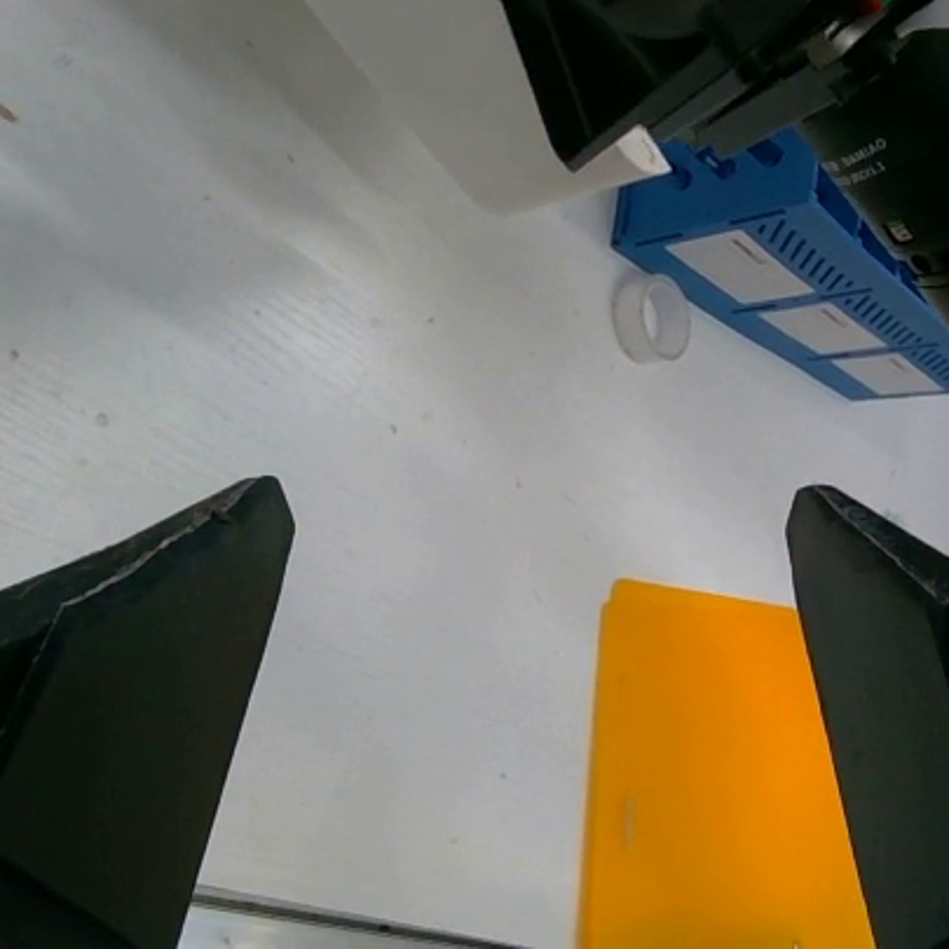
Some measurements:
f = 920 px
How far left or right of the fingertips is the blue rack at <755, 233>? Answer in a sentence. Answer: To line the gripper up with the blue rack at <755, 233>, it needs to move 10 cm right.
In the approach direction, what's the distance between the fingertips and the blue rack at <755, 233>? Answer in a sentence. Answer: The fingertips would come level with the blue rack at <755, 233> after a forward move of 29 cm.
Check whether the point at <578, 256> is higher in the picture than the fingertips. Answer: Yes.
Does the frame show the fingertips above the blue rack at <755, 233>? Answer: No.
